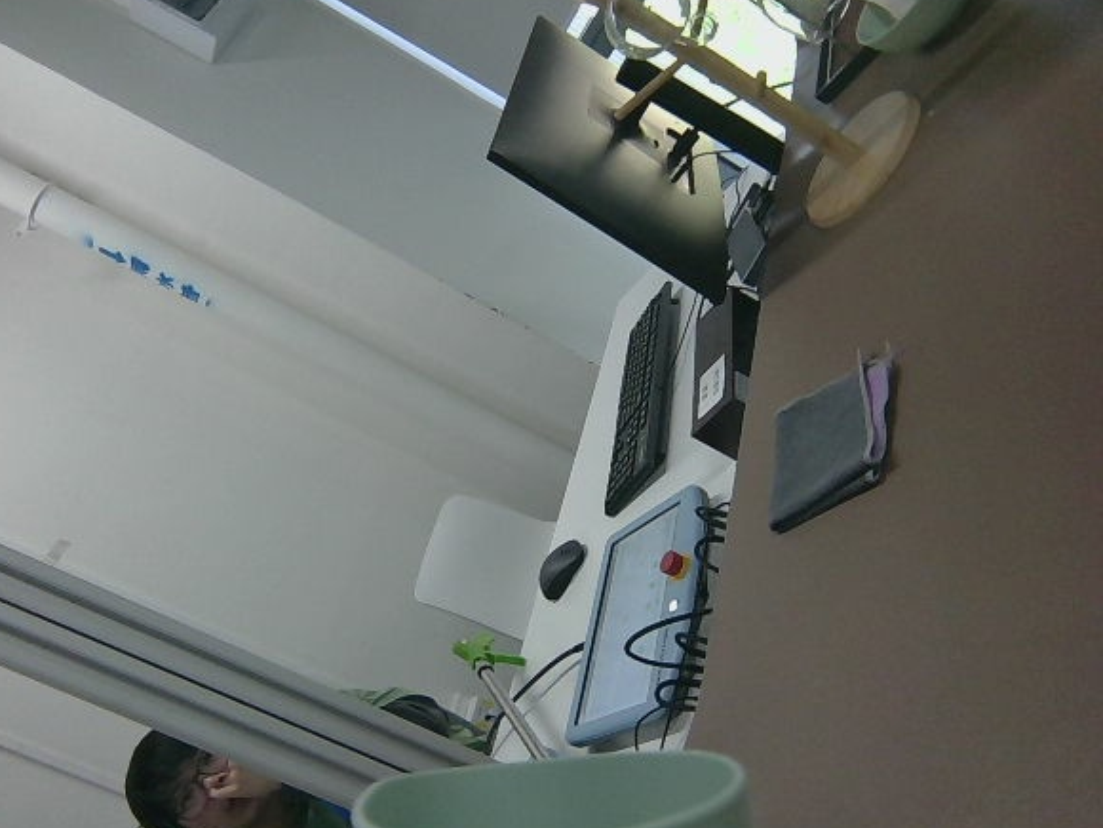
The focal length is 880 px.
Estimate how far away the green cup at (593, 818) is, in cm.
16.4
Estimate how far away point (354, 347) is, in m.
2.757
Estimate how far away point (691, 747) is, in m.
0.717
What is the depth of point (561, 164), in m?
1.006
